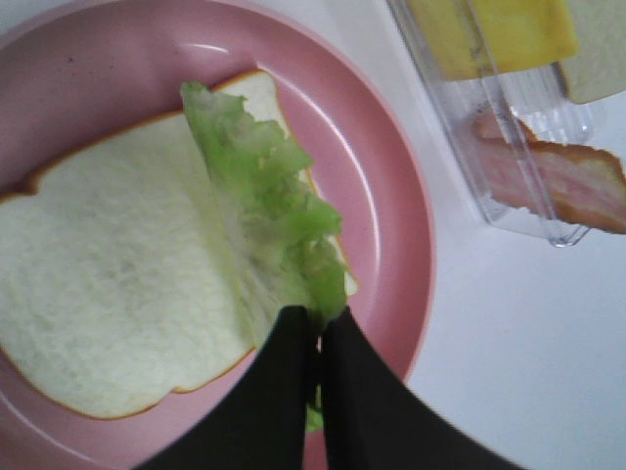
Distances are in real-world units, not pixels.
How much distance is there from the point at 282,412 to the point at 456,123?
229mm

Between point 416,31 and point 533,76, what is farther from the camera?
point 533,76

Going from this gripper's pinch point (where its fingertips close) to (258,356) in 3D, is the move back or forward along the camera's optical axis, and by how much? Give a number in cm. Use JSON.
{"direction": "back", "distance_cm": 2.9}

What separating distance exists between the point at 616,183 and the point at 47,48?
22.0 cm

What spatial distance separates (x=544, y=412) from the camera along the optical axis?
326 mm

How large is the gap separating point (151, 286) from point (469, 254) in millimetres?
190

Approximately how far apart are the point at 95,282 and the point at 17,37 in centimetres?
8.3

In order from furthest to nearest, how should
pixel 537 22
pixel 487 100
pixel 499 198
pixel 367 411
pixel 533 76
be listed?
pixel 533 76, pixel 499 198, pixel 487 100, pixel 537 22, pixel 367 411

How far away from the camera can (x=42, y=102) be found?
174mm

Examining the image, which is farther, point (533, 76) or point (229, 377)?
point (533, 76)

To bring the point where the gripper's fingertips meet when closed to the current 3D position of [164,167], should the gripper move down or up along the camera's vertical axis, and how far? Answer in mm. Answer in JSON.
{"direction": "up", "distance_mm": 49}

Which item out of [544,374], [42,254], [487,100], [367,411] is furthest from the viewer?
[544,374]

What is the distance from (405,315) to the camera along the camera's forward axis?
23.8 cm

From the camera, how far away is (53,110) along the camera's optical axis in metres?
0.18

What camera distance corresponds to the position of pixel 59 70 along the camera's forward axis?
0.17 m

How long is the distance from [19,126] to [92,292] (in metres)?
0.06

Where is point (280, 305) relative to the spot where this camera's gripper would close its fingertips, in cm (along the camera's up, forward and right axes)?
(0.8, 0.5, -0.8)

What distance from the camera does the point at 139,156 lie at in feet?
0.57

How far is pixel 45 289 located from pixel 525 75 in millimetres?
284

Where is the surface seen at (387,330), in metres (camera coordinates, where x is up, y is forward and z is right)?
(-0.058, 0.240, 0.038)

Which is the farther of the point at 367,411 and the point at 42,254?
the point at 42,254

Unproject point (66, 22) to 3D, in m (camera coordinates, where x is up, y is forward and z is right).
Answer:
(0.063, 0.160, -0.081)

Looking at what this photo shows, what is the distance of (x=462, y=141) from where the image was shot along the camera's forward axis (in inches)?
10.80

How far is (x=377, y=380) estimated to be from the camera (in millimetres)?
83

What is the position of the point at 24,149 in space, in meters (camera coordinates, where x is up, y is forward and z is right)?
(0.023, 0.174, -0.102)

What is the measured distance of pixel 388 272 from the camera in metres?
0.24

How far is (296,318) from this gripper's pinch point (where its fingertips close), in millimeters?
16
